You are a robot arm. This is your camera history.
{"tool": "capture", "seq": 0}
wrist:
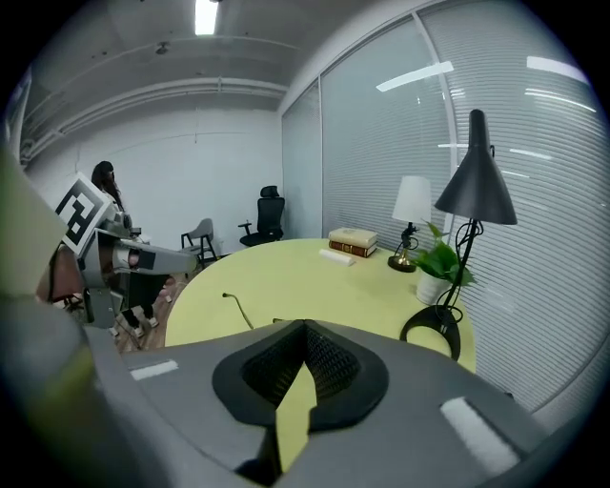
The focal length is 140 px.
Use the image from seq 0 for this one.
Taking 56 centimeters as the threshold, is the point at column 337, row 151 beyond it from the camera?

yes

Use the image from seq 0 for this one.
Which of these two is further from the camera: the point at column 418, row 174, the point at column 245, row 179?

the point at column 245, row 179

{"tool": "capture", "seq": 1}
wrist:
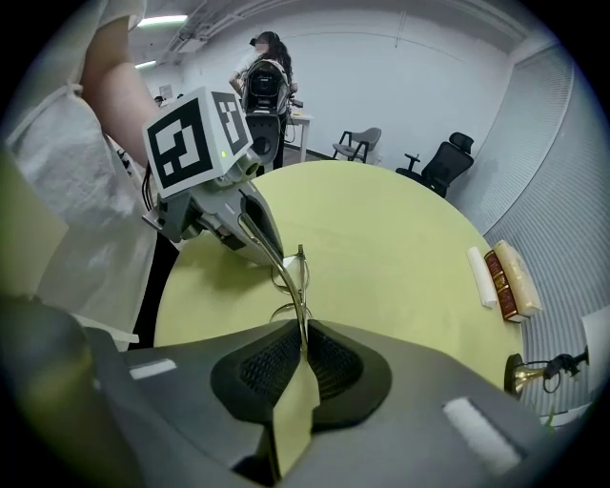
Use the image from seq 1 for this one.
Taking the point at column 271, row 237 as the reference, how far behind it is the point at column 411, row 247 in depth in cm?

7.7 centimeters

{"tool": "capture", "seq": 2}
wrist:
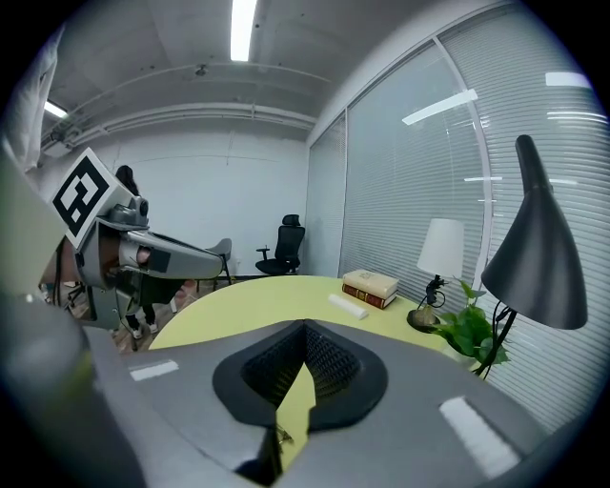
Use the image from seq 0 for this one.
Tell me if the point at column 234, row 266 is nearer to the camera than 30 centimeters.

no

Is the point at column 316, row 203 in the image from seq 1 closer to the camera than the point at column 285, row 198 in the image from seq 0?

yes

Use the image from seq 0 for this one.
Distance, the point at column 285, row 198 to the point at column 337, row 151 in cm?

137.2 centimeters

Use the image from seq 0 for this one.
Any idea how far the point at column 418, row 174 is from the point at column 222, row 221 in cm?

249.5 centimeters

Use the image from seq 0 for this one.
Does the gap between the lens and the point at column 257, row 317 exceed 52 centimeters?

no

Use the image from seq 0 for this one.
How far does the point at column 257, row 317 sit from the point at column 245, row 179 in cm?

233.6 centimeters

